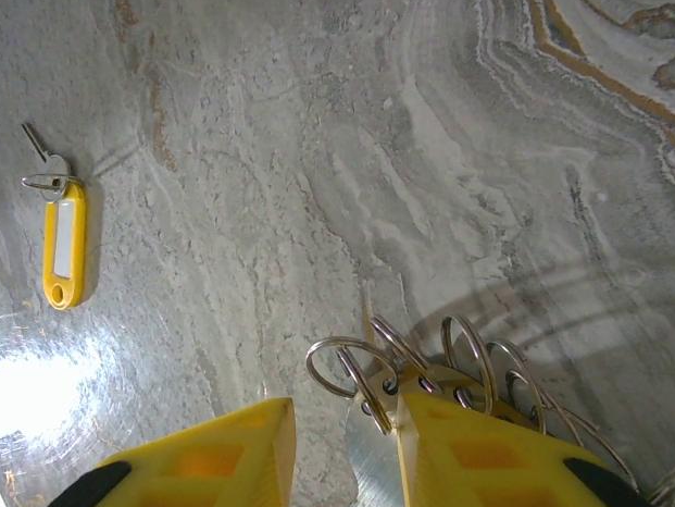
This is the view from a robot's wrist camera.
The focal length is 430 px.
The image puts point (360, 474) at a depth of 111 millimeters.
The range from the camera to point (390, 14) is 106 millimeters.
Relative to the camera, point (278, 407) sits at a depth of 84 millimeters.
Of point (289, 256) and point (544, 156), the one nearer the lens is point (544, 156).
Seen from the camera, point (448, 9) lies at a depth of 100 millimeters.
